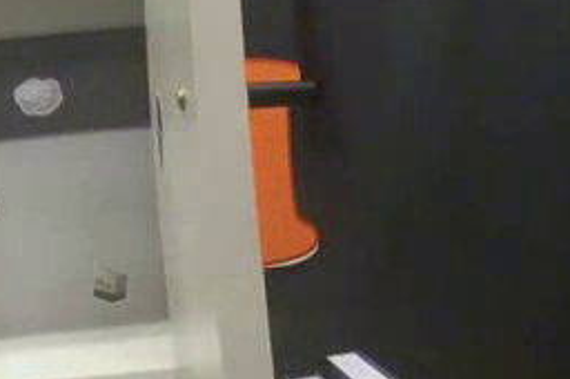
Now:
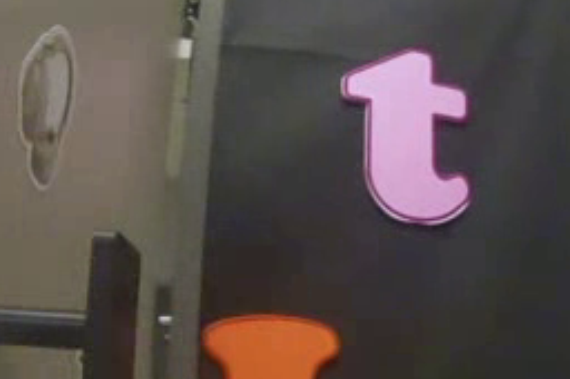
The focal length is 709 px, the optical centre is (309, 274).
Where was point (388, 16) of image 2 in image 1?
out of view
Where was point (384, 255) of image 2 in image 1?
[338, 2]
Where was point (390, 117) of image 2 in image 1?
out of view
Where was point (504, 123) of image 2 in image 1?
out of view
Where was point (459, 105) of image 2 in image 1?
out of view
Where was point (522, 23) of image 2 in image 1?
out of view
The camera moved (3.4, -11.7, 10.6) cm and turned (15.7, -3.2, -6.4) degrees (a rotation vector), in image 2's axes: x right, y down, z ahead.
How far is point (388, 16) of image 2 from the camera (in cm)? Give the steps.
In image 1: out of view, so can't triangulate
Depth ≈ 102.7 cm
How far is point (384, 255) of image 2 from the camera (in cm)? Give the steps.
In image 1: (338, 2)
Lens distortion: too large to triangulate
Depth ≈ 93.1 cm
